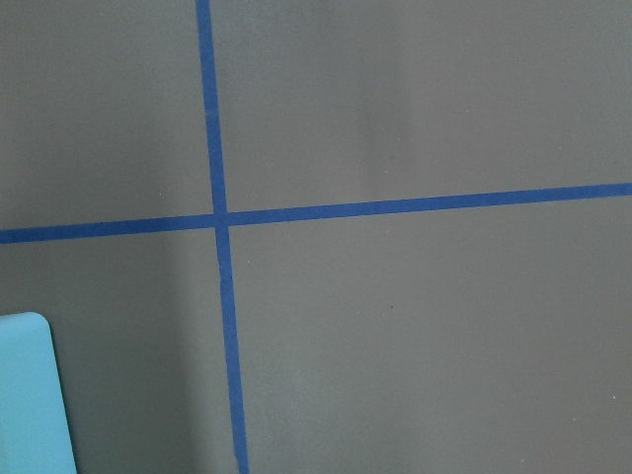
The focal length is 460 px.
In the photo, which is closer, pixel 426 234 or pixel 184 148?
pixel 184 148

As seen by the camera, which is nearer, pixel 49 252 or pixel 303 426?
pixel 49 252

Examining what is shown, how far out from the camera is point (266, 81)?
339 millimetres

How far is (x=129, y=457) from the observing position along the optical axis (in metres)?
0.346

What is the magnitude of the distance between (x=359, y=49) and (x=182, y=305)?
0.235 metres

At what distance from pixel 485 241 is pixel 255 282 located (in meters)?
0.185

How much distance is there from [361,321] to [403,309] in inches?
1.35

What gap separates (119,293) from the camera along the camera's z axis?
1.110ft

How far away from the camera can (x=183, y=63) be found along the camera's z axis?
0.333 metres

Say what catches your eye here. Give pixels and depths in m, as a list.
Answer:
- bin [31,395]: 0.293 m

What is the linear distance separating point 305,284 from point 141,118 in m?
0.173

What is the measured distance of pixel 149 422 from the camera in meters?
0.346

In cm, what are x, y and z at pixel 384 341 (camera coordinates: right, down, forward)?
(5.4, 8.4, 36.0)

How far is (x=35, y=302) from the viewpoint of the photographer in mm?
333

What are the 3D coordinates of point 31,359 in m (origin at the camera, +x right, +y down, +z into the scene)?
(-0.188, 0.082, 0.300)

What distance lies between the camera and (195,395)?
34.8 cm

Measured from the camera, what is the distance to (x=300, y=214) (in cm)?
34.8
